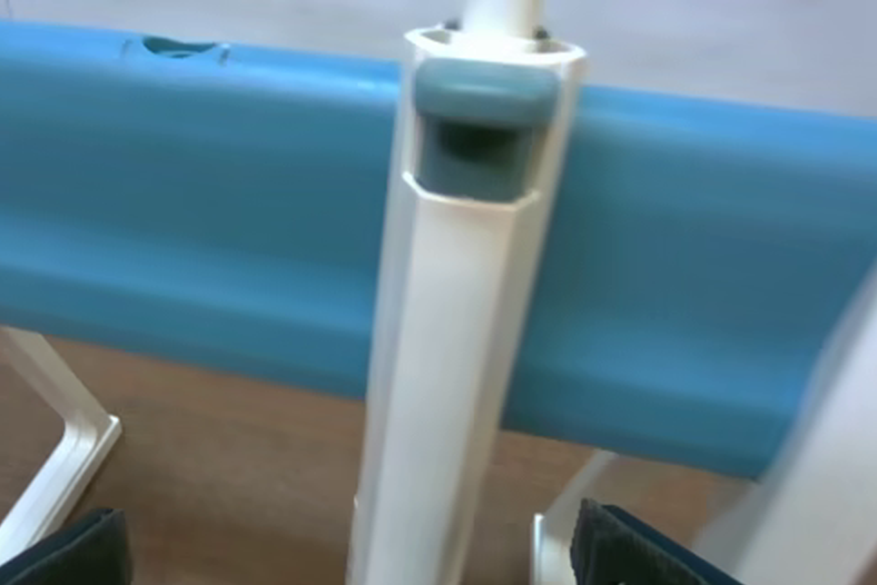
Aiming the end effector at the hanging white plastic pipette located at (x=458, y=327) requires, in the camera image, a move up.
For the fingertips to be even with the hanging white plastic pipette located at (x=458, y=327), the arm must advance 0.8 in.
From the viewpoint of this photo, the blue-barred white stand located at (x=51, y=202) is 5.3 in away.
